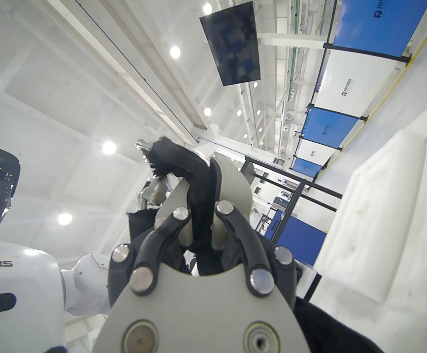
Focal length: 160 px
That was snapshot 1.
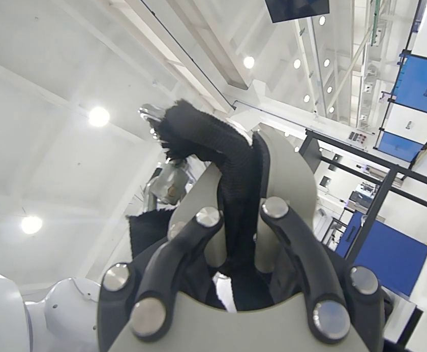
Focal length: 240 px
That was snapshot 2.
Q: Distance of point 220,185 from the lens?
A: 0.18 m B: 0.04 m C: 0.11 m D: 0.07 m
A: C
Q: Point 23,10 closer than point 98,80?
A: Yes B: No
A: A
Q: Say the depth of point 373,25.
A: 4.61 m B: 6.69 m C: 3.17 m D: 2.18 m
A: A
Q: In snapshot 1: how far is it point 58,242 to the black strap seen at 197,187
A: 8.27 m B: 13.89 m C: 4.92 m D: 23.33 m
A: C
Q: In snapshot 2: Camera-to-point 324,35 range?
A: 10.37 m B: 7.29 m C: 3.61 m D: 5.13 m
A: D
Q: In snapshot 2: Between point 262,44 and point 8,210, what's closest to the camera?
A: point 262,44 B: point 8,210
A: B
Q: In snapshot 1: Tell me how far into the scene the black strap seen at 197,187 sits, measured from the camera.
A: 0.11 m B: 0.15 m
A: A
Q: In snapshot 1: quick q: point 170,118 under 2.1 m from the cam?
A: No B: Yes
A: A
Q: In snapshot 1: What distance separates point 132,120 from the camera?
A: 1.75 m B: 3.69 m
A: B
